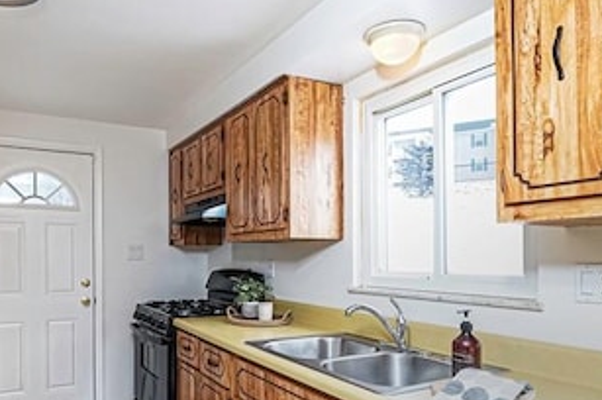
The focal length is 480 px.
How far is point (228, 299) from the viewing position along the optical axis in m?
3.24

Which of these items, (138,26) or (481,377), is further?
(138,26)

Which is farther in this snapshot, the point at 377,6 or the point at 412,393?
the point at 377,6

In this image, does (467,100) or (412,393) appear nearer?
(412,393)

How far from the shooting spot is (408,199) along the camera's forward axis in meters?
2.32

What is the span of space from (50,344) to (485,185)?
3.11m

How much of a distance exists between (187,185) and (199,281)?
0.95 m

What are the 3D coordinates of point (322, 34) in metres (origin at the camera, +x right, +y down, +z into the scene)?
(0.07, -0.66, 2.10)

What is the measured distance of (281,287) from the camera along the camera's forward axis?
3.00m

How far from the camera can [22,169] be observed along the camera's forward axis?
3.35 metres

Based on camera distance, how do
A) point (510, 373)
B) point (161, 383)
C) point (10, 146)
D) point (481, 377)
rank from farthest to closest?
point (10, 146) → point (161, 383) → point (510, 373) → point (481, 377)

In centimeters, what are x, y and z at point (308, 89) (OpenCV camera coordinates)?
(1, -53, 250)

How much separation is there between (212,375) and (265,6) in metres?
1.69

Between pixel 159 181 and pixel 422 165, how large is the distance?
7.83ft

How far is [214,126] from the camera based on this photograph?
315 centimetres

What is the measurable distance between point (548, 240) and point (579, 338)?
1.06ft

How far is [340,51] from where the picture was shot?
2.17 m

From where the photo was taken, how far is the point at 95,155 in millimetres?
3637

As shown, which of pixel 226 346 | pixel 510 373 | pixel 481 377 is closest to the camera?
pixel 481 377

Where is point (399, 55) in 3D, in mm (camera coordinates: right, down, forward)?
(354, -531, 1992)

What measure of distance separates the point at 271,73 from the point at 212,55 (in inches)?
15.0

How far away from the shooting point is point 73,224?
11.4ft

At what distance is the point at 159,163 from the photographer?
394cm
